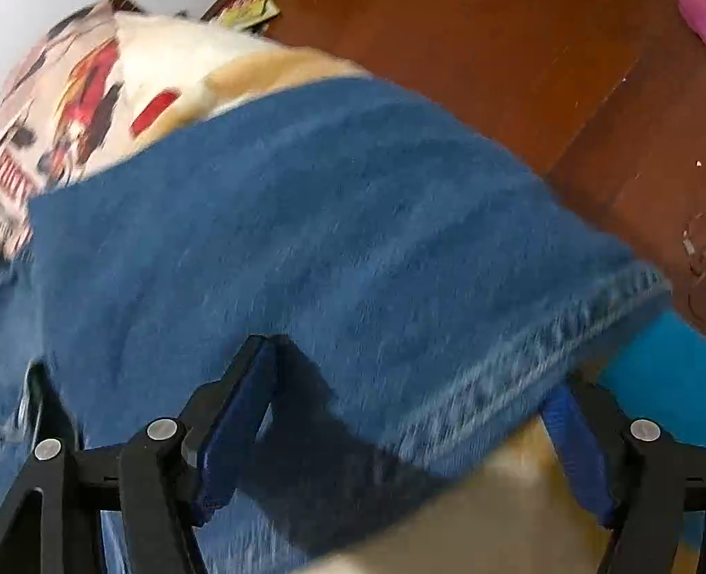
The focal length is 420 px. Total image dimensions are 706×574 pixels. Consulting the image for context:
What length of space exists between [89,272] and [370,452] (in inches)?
5.14

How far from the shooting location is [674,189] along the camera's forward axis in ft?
1.613

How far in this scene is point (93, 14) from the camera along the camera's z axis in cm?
47.5

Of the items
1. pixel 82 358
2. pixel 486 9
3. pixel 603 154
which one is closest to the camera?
pixel 82 358

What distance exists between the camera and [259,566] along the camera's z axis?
0.319 ft

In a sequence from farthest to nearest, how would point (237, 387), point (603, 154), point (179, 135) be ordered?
point (603, 154) → point (179, 135) → point (237, 387)

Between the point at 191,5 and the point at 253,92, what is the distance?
133.1 centimetres

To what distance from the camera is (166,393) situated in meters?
0.127

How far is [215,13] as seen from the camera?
1159 millimetres

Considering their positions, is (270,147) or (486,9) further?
(486,9)

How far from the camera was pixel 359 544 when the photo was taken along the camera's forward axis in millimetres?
92

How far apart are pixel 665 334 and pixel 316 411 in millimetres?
96

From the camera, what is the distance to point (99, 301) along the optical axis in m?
0.145

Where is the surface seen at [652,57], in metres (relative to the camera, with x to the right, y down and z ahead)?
(0.515, -0.387, 0.518)

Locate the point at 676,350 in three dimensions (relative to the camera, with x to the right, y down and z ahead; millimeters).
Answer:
(85, 20, 89)

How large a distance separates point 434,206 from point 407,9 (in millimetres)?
905

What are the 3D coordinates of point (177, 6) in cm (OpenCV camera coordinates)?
(-60.5, -88.5, 108.1)

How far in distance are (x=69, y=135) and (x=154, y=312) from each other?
37.3 centimetres

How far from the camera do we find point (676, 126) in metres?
0.493

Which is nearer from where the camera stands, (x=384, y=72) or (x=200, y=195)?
(x=200, y=195)

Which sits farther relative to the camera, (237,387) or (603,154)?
(603,154)

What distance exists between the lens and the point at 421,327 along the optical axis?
10.7cm

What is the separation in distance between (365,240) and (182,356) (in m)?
0.069
